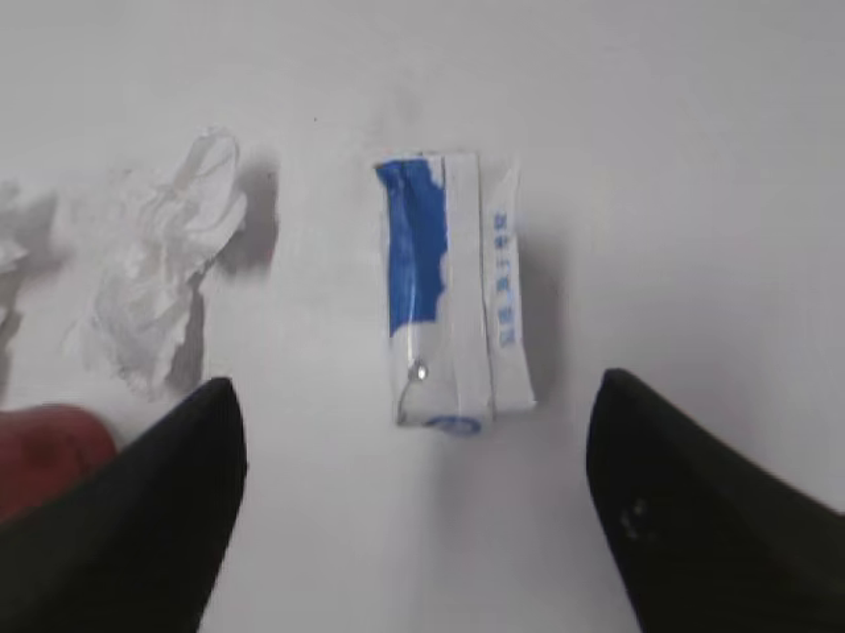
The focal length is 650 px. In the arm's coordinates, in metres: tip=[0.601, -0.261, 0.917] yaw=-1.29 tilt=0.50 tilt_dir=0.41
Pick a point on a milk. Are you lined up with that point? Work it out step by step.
Milk: at (452, 303)
Going straight down, the gripper lands at: (425, 410)
Offset right in the picture ≈ 0.007 m
Offset up in the picture ≈ 0.024 m
Picture right, in the arm's axes = (cos(yaw), sin(yaw)) = (cos(-1.29), sin(-1.29)) = (0.277, -0.961)
Picture up, in the arm's axes = (-sin(yaw), cos(yaw)) = (0.961, 0.277)
Move = offset right × picture right + offset up × picture up = 0.007 × (0.277, -0.961) + 0.024 × (0.961, 0.277) = (0.025, 0.000) m
Goal = tip + move = (0.601, -0.261) + (0.025, 0.000) = (0.626, -0.261) m
Length of the move = √(0.025² + 0.000²) = 0.025 m
Lined up (within 0.02 m)? 0.025 ≥ 0.02, so no
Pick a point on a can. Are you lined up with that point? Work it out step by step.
Can: at (40, 455)
Going straight down, the gripper lands at: (425, 410)
Offset right in the picture ≈ -0.127 m
Offset up in the picture ≈ -0.021 m
Picture right, in the arm's axes = (cos(yaw), sin(yaw)) = (cos(-1.29), sin(-1.29)) = (0.277, -0.961)
Picture up, in the arm's axes = (-sin(yaw), cos(yaw)) = (0.961, 0.277)
Move = offset right × picture right + offset up × picture up = -0.127 × (0.277, -0.961) + (-0.021) × (0.961, 0.277) = (-0.055, 0.116) m
Goal = tip + move = (0.601, -0.261) + (-0.055, 0.116) = (0.546, -0.145) m
Length of the move = √((-0.055)² + 0.116²) = 0.128 m
Lined up (within 0.02 m)? 0.128 ≥ 0.02, so no
